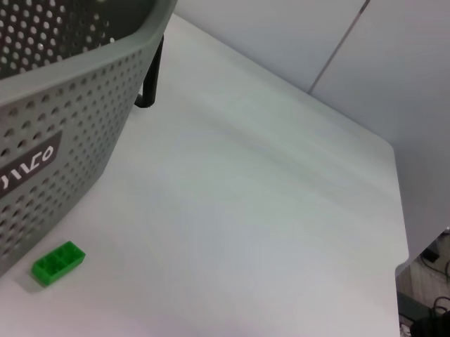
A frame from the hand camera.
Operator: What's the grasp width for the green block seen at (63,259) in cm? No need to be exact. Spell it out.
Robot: Two centimetres
